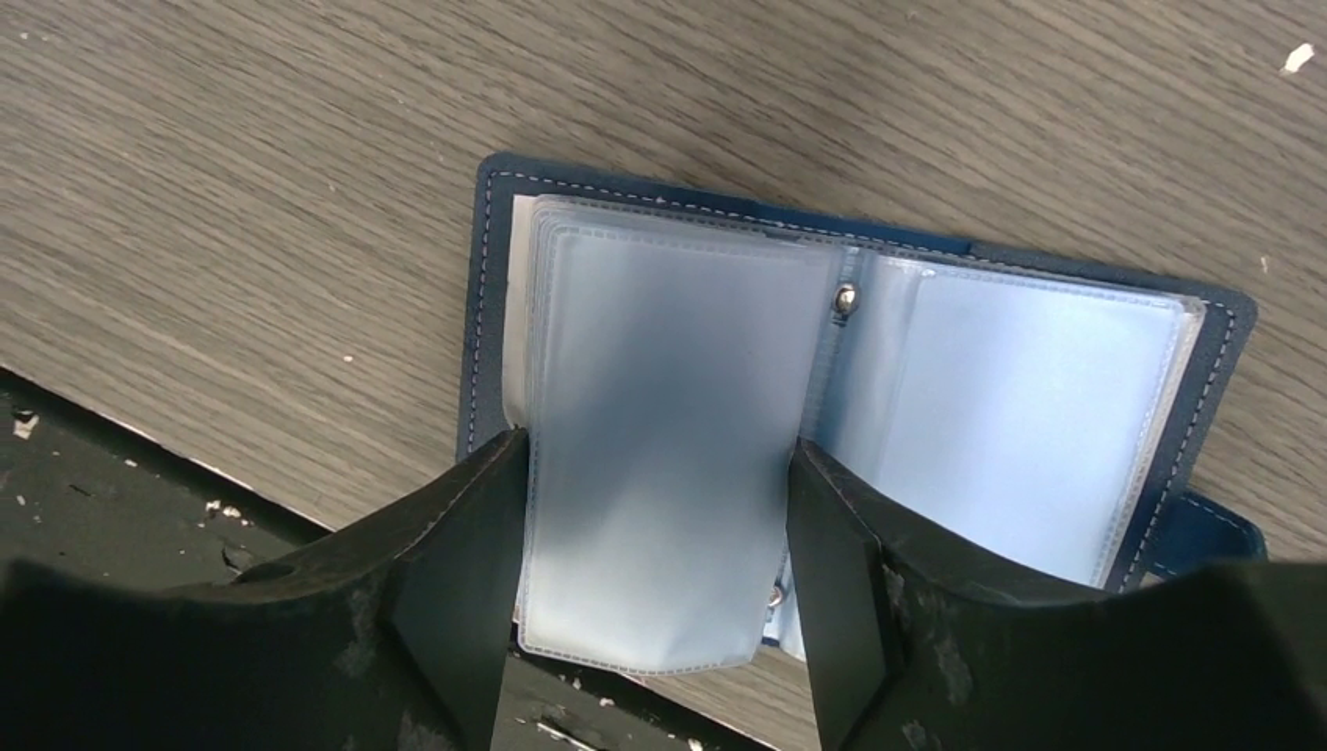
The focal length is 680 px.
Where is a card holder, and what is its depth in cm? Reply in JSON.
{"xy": [1002, 348], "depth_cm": 13.2}
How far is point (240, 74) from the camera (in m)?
0.143
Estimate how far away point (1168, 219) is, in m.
0.133
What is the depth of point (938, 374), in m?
0.135
